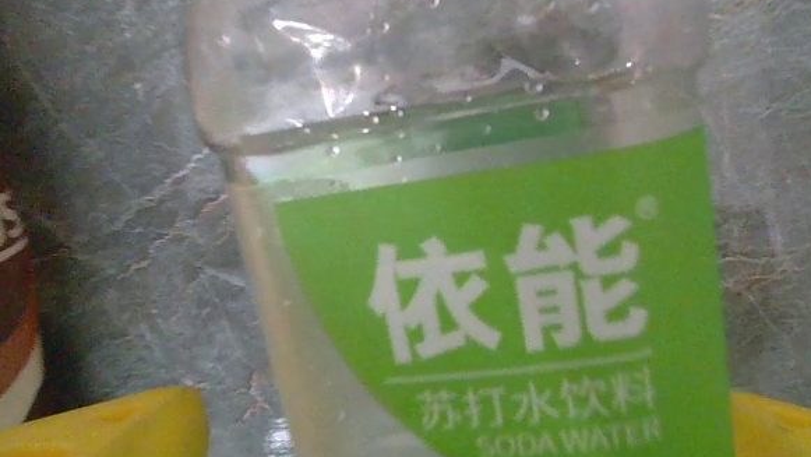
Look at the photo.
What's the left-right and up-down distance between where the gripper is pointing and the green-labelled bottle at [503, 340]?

right 5 mm / up 33 mm

